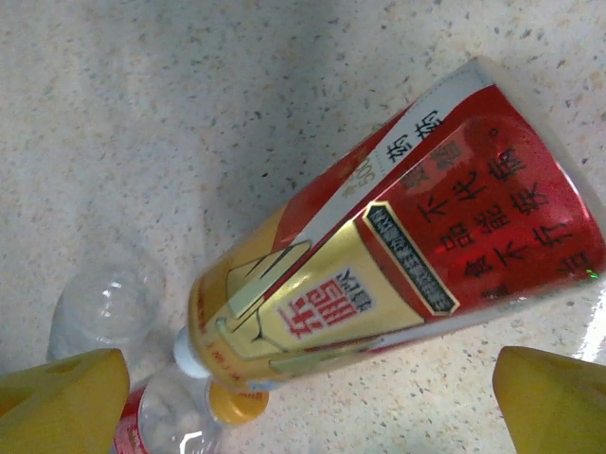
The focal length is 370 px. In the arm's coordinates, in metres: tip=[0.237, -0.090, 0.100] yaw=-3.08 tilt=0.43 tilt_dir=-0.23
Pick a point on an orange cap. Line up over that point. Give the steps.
Orange cap: at (236, 405)
Going straight down, the gripper lands at: (340, 319)
Offset right in the image ≈ -0.063 m
Offset up in the image ≈ -0.080 m
Image right, in the arm's axes = (cos(yaw), sin(yaw)) = (cos(-3.08), sin(-3.08)) = (-0.998, -0.062)
Image up, in the arm's axes = (-sin(yaw), cos(yaw)) = (0.062, -0.998)
Move = offset right · image right + offset up · image up = -0.063 · (-0.998, -0.062) + (-0.080) · (0.062, -0.998) = (0.058, 0.084) m
New position = tip + move = (0.237, -0.090) + (0.058, 0.084) = (0.295, -0.006) m
Distance to move = √(0.058² + 0.084²) = 0.102 m
Lined up to begin with (within 0.02 m)? 0.102 ≥ 0.02, so no
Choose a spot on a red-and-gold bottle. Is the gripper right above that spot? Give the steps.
Red-and-gold bottle: at (397, 273)
Going straight down, the gripper lands at: (340, 319)
Offset right in the image ≈ 0.016 m
Offset up in the image ≈ 0.019 m
Image right, in the arm's axes = (cos(yaw), sin(yaw)) = (cos(-3.08), sin(-3.08)) = (-0.998, -0.062)
Image up, in the arm's axes = (-sin(yaw), cos(yaw)) = (0.062, -0.998)
Move = offset right · image right + offset up · image up = 0.016 · (-0.998, -0.062) + 0.019 · (0.062, -0.998) = (-0.015, -0.020) m
New position = tip + move = (0.237, -0.090) + (-0.015, -0.020) = (0.222, -0.110) m
Distance to move = √((-0.015)² + (-0.020)²) = 0.025 m
Lined up (within 0.02 m)? 0.025 ≥ 0.02, so no
